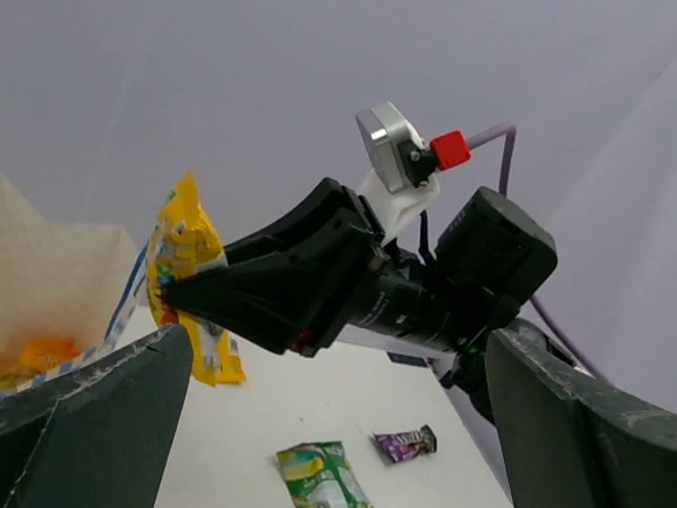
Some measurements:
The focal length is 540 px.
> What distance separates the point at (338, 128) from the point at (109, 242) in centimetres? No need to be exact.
Looks like 41 centimetres.
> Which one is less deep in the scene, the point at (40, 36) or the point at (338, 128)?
The point at (40, 36) is closest.
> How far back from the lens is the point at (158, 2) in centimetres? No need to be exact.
The camera is 68 centimetres from the point at (158, 2).
